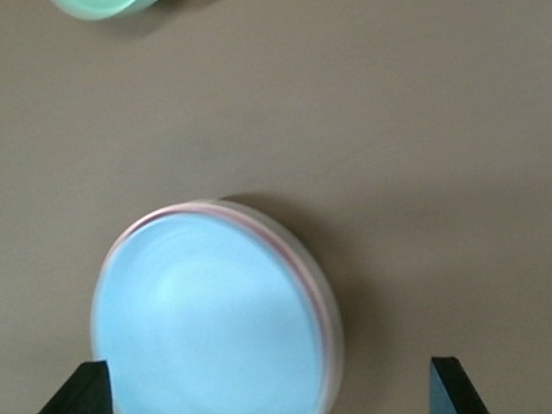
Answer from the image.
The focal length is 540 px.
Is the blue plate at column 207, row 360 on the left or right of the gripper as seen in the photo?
left
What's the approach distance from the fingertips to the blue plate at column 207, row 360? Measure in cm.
23
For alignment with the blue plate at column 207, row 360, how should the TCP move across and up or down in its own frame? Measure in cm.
left 6, then down 11
